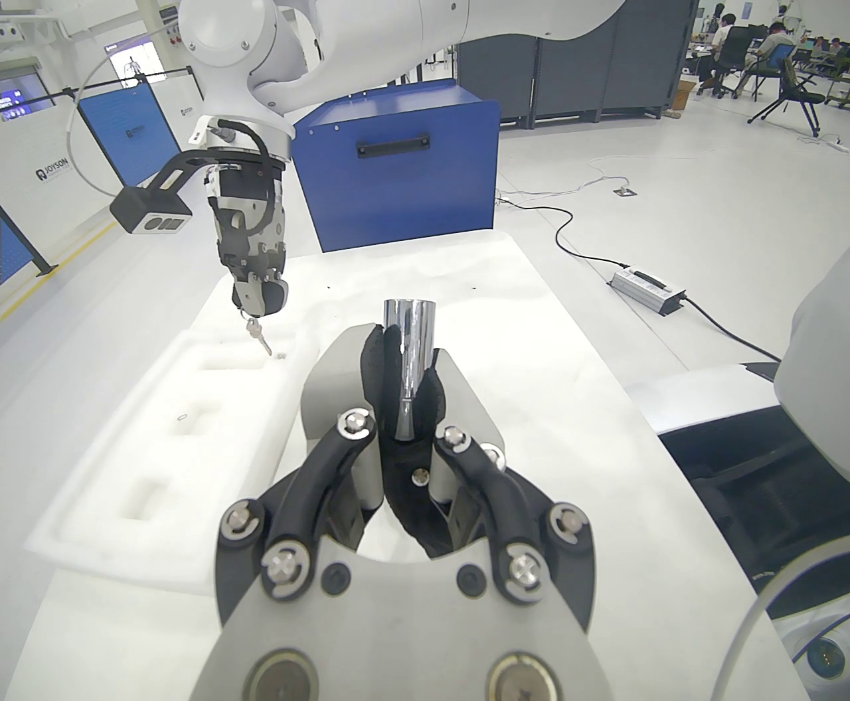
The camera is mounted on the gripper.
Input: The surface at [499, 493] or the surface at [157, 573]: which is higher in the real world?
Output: the surface at [499, 493]
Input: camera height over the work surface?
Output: 29.1 centimeters
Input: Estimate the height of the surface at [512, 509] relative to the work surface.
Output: 21.5 centimeters
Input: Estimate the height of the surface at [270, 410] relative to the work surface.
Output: 3.0 centimeters
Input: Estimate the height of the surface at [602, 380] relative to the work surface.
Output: 0.0 centimeters
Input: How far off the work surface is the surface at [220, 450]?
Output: 3.2 centimeters
